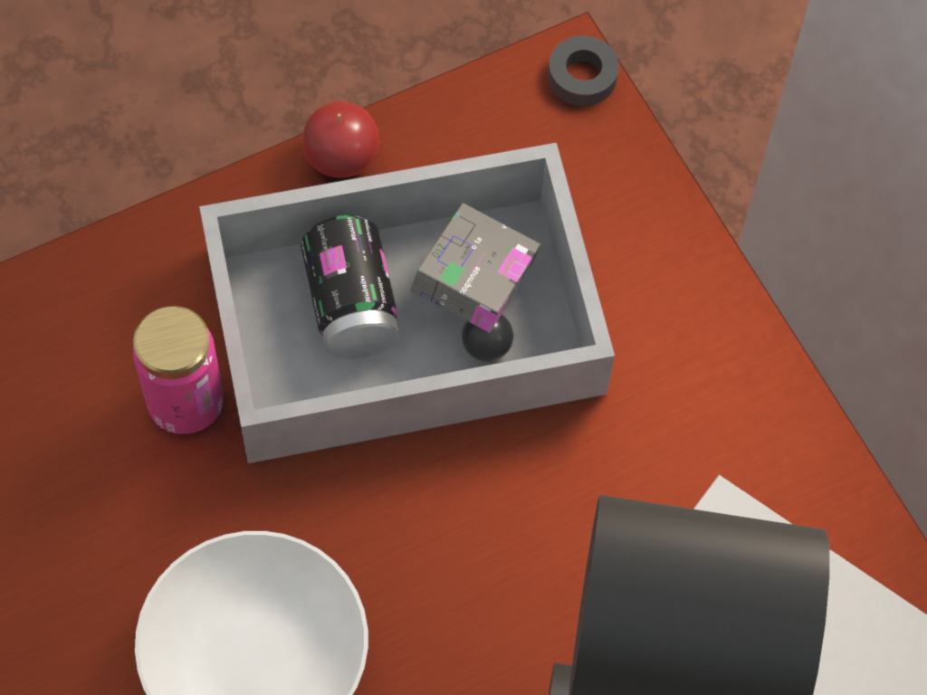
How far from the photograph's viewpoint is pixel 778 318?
5.942 feet

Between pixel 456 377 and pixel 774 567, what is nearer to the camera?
pixel 774 567

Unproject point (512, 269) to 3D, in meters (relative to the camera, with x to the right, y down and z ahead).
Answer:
(0.040, -0.064, 1.753)

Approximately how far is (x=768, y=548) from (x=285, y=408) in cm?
79.6

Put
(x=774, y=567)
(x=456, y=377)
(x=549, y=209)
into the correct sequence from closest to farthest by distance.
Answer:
(x=774, y=567) < (x=456, y=377) < (x=549, y=209)

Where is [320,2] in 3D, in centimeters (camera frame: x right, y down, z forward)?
(-18.7, -45.2, 282.0)

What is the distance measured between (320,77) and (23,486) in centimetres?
114.8

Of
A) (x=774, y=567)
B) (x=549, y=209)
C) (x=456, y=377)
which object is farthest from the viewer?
(x=549, y=209)

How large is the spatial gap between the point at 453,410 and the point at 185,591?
259 millimetres

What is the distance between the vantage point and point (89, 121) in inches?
107.67

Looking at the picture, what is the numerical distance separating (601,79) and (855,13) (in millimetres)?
333

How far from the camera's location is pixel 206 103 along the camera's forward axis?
275.0 cm

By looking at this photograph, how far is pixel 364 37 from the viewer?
279.8 cm

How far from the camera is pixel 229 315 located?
1718 mm

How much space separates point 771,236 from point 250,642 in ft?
3.469

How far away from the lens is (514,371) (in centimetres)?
170.3

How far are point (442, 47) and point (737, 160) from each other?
0.409 meters

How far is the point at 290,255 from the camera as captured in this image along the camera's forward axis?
1824mm

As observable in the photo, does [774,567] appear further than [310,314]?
No

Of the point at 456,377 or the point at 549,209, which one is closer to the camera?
the point at 456,377

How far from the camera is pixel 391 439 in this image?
1757mm

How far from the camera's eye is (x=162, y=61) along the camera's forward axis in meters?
2.775

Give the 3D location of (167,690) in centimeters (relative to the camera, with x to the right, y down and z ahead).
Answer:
(-22.6, 26.1, 164.1)
